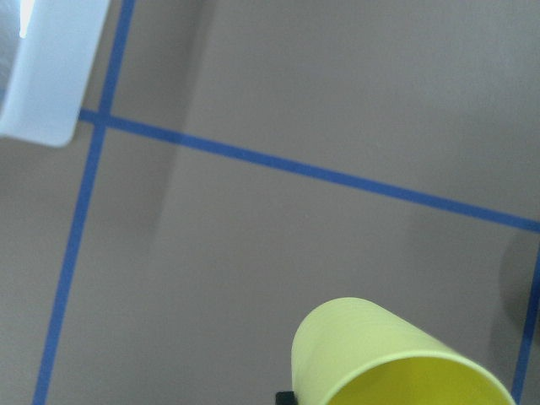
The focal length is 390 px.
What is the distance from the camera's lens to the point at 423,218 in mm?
361

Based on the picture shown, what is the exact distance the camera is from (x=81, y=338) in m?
0.340

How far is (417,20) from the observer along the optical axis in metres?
0.363

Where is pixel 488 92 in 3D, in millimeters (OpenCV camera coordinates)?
(203, -105, 366)

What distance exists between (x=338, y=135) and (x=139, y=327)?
24.6 cm

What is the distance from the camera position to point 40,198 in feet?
1.114

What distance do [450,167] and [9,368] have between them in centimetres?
43.0

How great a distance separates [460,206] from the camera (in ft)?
1.189

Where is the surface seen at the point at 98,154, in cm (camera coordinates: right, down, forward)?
(-15.0, -4.4, 34.3)

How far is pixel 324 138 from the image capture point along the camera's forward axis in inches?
14.02

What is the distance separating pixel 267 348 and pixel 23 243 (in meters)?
0.232

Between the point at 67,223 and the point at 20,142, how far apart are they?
8.1cm

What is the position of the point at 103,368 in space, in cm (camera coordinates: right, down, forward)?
(-14.6, 14.3, 34.2)

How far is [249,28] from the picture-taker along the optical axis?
0.354 m

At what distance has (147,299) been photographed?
345 mm

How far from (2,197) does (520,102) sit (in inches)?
18.72

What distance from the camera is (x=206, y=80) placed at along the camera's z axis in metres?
0.350

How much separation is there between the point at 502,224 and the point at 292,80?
23.7 cm

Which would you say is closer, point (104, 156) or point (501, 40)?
point (104, 156)

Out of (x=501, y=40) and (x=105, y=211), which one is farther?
(x=501, y=40)
